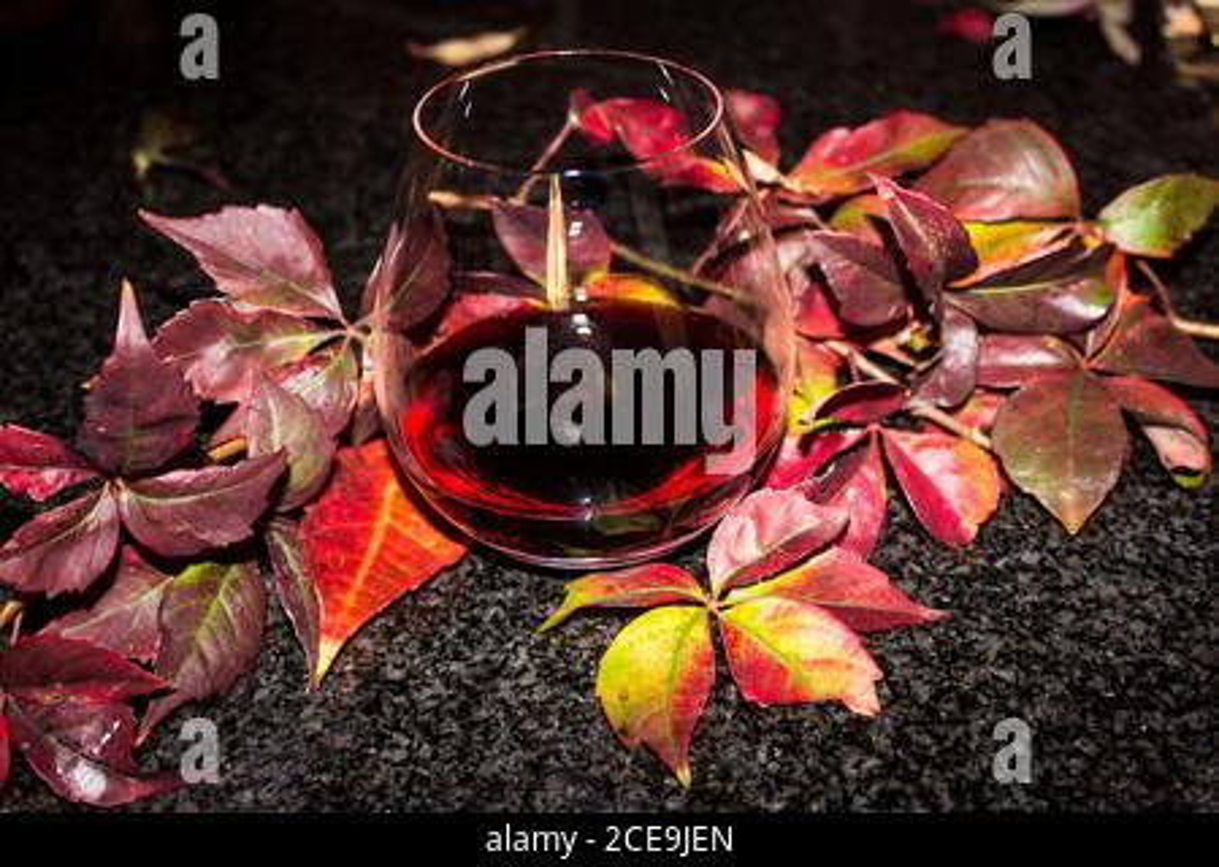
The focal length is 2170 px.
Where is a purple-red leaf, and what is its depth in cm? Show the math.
Position in the image: (843, 591)
Edges: (732, 591), (946, 613)
Span in the image = √((946 - 732)² + (613 - 591)²) = 215 px
Physical span ≈ 4.6 cm
Distance from the camera = focal length · physical span / span in the image = 2170 · 4.6 / 215 = 46.4 cm
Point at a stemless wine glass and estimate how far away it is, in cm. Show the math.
Position in the image: (578, 307)
Edges: (562, 52), (594, 562)
Span in the image = √((594 - 562)² + (562 - 52)²) = 511 px
Physical span ≈ 11.3 cm
Distance from the camera = focal length · physical span / span in the image = 2170 · 11.3 / 511 = 48.0 cm
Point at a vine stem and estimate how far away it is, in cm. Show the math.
Position in the image: (916, 405)
Edges: (827, 342), (990, 448)
Span in the image = √((990 - 827)² + (448 - 342)²) = 194 px
Physical span ≈ 4.6 cm
Distance from the camera = focal length · physical span / span in the image = 2170 · 4.6 / 194 = 51.5 cm
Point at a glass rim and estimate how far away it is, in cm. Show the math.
Position in the image: (567, 55)
Edges: (413, 117), (724, 107)
Span in the image = √((724 - 413)² + (117 - 107)²) = 311 px
Physical span ≈ 6.6 cm
Distance from the camera = focal length · physical span / span in the image = 2170 · 6.6 / 311 = 46.1 cm
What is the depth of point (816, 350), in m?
0.520
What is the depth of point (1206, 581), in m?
0.485
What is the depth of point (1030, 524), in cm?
50.1
